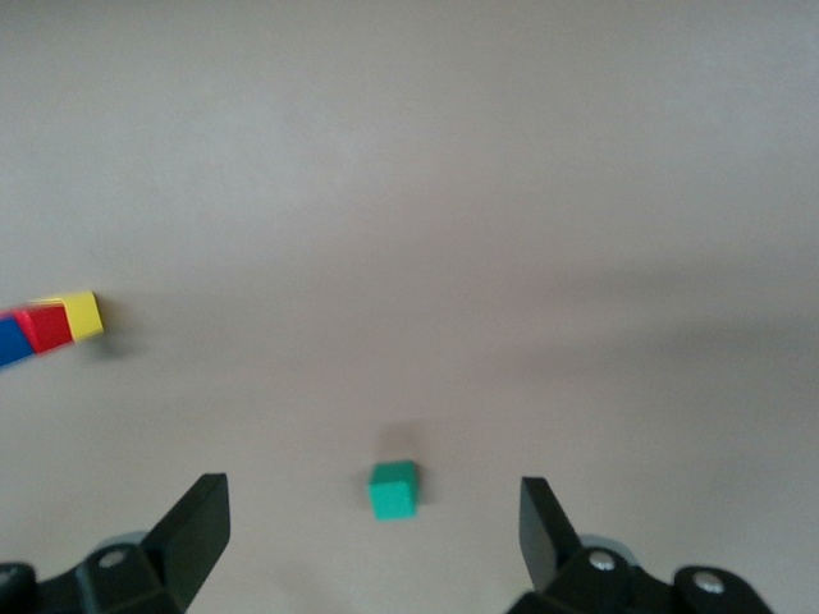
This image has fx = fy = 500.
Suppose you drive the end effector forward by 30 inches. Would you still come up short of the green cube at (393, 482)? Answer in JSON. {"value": false}
